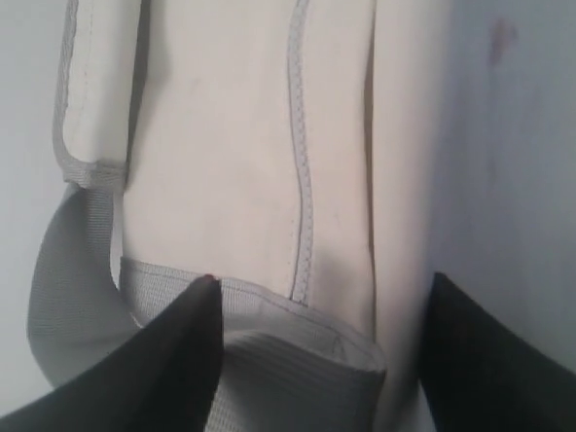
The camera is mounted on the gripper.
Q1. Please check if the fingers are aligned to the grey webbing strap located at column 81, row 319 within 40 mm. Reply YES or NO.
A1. NO

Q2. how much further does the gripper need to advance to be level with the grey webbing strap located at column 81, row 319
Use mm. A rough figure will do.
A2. 17 mm

